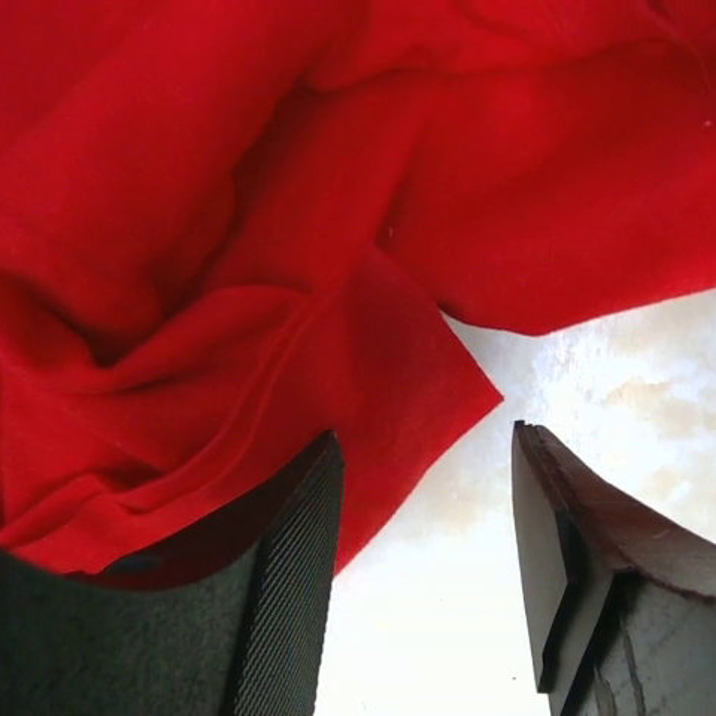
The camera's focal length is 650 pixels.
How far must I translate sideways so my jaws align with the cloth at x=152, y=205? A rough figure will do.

left by 2 in

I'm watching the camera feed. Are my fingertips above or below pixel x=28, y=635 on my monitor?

above

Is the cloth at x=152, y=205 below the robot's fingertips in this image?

no

